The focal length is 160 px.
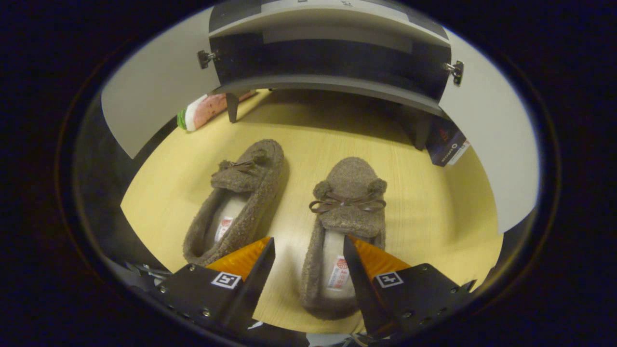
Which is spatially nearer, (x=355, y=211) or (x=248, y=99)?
(x=355, y=211)

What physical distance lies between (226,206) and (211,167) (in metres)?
0.116

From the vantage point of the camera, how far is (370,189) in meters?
0.151

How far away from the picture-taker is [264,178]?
6.54 inches

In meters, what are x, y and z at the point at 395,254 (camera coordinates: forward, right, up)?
(0.144, 0.107, -0.109)

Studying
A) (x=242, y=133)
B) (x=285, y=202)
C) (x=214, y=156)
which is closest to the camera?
(x=285, y=202)

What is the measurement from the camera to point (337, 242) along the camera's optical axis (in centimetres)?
13.8

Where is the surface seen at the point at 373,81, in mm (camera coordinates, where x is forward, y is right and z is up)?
(211, 117, 195)

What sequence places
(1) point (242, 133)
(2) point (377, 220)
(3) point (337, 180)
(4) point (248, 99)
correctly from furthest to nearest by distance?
(4) point (248, 99) → (1) point (242, 133) → (3) point (337, 180) → (2) point (377, 220)

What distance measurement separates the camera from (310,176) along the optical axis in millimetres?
220

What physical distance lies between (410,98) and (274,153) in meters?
0.226

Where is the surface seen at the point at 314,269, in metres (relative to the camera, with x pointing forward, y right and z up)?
(0.115, 0.005, -0.095)

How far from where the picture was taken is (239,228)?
0.125 m

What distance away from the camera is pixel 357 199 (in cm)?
14.4

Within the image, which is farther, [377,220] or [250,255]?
[377,220]

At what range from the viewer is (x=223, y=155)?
0.835 ft

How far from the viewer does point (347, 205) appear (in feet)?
0.464

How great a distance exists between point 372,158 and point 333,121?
0.133m

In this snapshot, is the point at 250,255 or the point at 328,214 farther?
the point at 328,214

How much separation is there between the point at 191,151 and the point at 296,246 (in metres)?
0.318

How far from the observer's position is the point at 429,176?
0.694 feet

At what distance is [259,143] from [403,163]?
0.780 ft

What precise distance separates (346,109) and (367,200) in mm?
299
